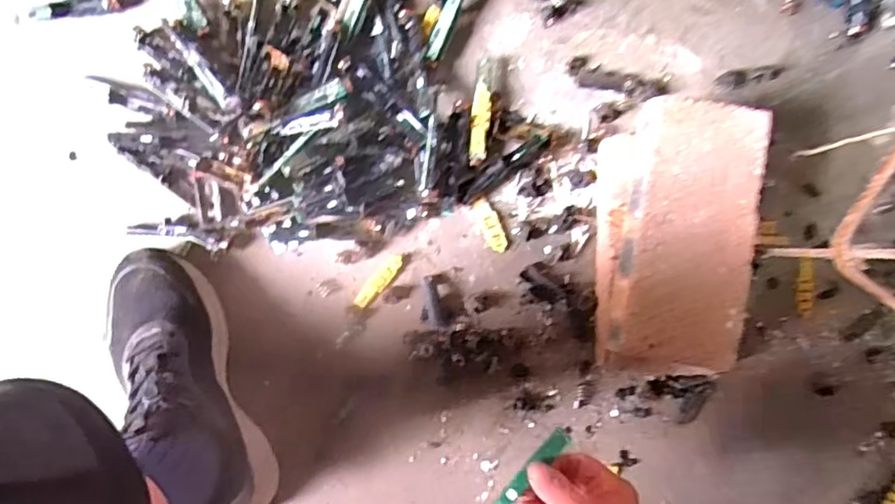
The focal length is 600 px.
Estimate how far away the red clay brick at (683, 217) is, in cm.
56.9
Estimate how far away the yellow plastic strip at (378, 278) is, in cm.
59.8
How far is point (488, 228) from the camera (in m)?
0.61
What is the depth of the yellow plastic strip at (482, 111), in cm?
58.9
